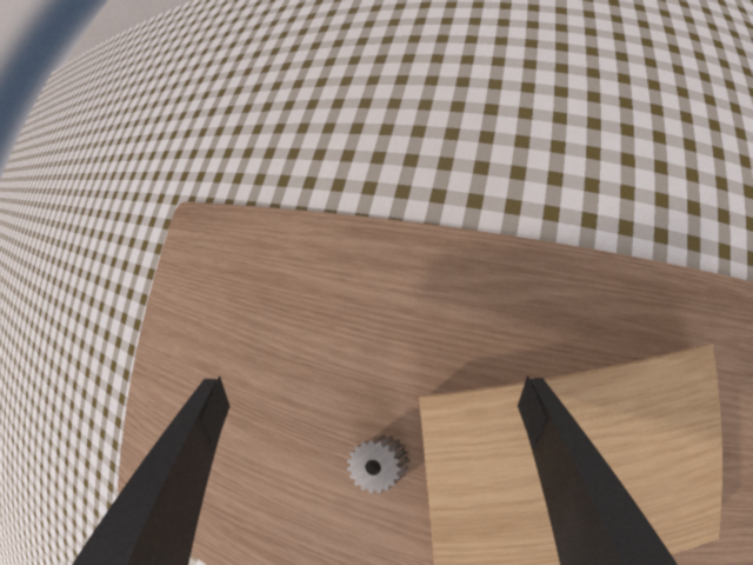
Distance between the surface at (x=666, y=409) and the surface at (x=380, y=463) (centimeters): 11.3
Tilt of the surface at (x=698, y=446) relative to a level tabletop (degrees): 0
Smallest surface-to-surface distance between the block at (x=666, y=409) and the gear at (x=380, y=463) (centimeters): 1.1
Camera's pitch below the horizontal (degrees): 67
